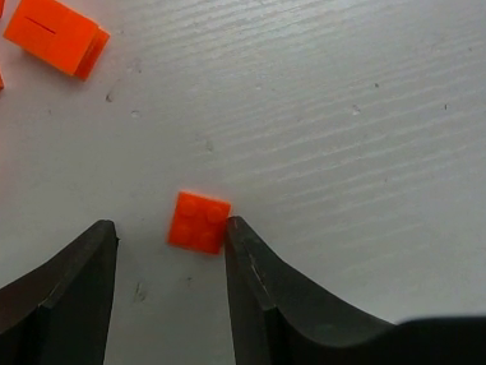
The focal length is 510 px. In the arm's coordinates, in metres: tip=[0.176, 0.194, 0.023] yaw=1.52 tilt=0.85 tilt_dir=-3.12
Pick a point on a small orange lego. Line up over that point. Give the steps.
Small orange lego: pixel (200, 217)
Where the gripper would land: (171, 227)
Error right in the picture ≈ 0.009 m
Error up in the picture ≈ 0.002 m
Picture right, in the arm's axes = (cos(yaw), sin(yaw)) = (cos(1.52), sin(1.52)) = (0.051, 0.999)
Picture up, in the arm's axes = (-sin(yaw), cos(yaw)) = (-0.999, 0.051)
Move = error right × picture right + error up × picture up = 0.009 × (0.051, 0.999) + 0.002 × (-0.999, 0.051) = (-0.002, 0.009) m
Target = tip + move = (0.176, 0.194) + (-0.002, 0.009) = (0.174, 0.203) m
Length of the move = √((-0.002)² + 0.009²) = 0.009 m
Lined up before the move (within 0.02 m)? 0.009 < 0.02, so yes
